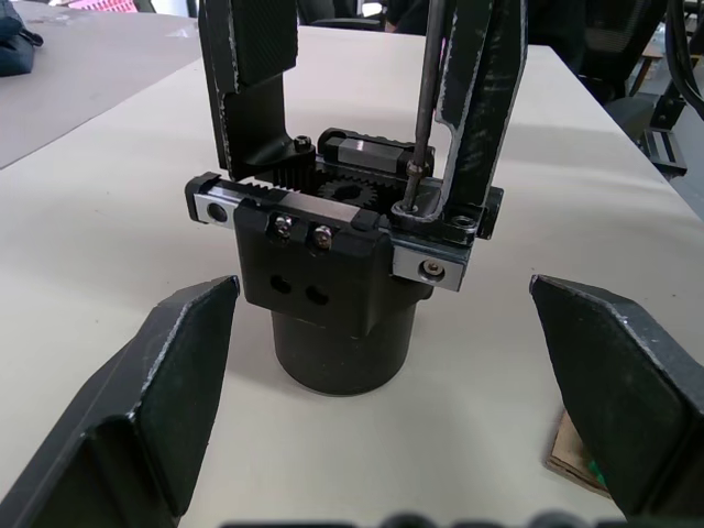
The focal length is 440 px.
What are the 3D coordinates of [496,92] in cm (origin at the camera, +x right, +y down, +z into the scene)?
(2.7, -3.1, 8.1)

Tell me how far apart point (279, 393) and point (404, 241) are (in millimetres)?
67

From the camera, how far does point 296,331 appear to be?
0.408ft

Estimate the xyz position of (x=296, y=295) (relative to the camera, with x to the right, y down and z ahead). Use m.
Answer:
(-0.014, 0.008, 0.107)

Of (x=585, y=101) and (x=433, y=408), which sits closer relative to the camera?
(x=433, y=408)

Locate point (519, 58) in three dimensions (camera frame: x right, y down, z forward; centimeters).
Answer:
(3.0, -3.6, 7.7)

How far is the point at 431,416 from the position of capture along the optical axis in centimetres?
12.8

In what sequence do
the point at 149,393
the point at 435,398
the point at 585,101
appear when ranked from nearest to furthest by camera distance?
the point at 149,393
the point at 435,398
the point at 585,101

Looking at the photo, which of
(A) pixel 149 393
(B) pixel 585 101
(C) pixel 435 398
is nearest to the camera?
(A) pixel 149 393

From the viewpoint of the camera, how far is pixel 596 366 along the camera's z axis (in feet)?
0.25

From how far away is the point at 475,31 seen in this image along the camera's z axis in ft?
0.24

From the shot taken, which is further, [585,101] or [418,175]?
[585,101]

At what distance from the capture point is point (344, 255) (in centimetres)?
9.3

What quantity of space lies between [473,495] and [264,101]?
0.383 ft

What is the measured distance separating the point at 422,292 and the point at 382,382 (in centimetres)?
3.8

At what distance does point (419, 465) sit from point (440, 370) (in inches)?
1.35

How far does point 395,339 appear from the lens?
0.13 m

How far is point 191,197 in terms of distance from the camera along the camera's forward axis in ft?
0.38

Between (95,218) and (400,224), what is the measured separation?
17.9 cm

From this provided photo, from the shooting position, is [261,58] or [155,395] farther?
[261,58]

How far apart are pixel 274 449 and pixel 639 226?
206 millimetres

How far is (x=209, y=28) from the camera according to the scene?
3.66 inches

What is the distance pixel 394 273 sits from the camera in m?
0.10
